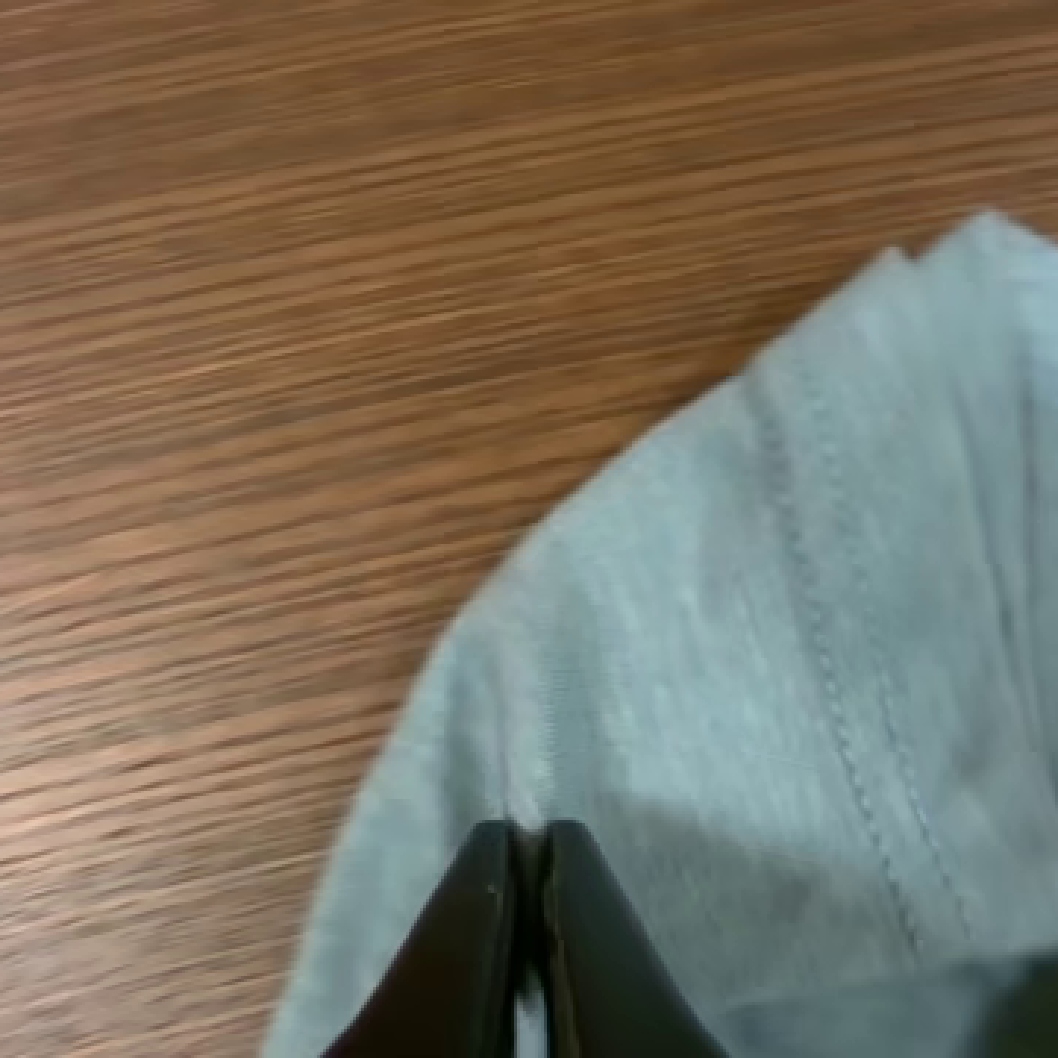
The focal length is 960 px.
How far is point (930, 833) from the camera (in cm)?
11.3
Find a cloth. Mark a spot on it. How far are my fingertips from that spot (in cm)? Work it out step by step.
Where the fingertips would meet: pixel (531, 870), depth ≈ 9.5 cm
Cloth: pixel (1056, 518), depth ≈ 12.0 cm
Forward = object depth − fingertip depth = 12.0 − 9.5 = 2.5 cm
Right of the fingertips ≈ 6.6 cm
Down from the fingertips ≈ -3.5 cm
Straight-line distance = √(forward² + right² + down²) = √(2.5² + 6.6² + (-3.5)²) = 7.9 cm
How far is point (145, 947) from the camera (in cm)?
11.0
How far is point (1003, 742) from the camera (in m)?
0.115
